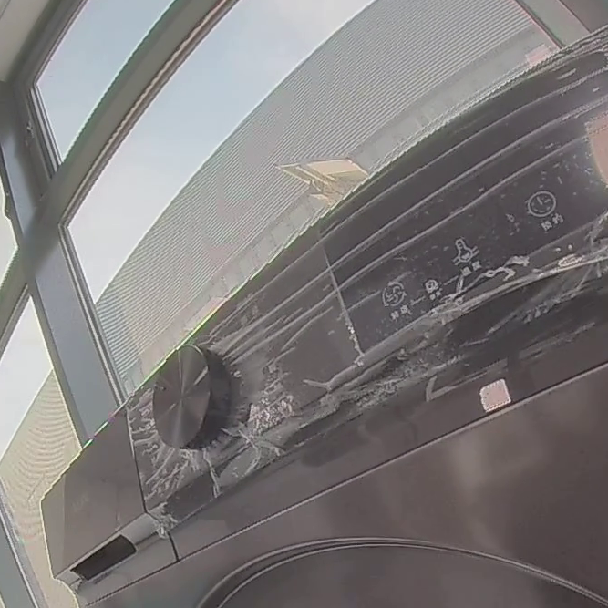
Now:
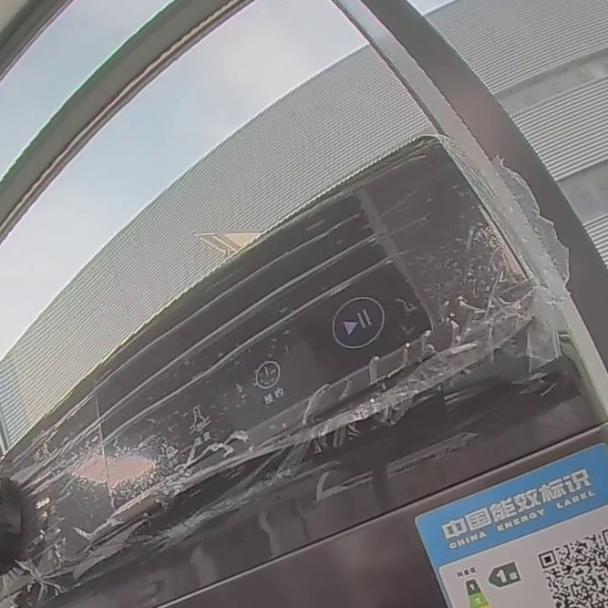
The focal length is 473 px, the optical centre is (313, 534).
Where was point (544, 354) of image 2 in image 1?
out of view
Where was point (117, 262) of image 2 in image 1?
[218, 189]
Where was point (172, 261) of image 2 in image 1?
[278, 180]
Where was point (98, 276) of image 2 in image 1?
[200, 204]
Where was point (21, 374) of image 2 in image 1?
[126, 309]
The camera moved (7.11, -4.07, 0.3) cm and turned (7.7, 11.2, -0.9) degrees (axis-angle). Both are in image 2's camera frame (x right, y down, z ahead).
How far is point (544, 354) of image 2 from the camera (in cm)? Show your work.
Match in image 1: out of view, so can't triangulate
Depth: about 13.1 cm
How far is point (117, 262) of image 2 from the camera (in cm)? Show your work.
Match in image 1: (218, 189)
Lens distortion: too large to triangulate
Depth: about 106.3 cm
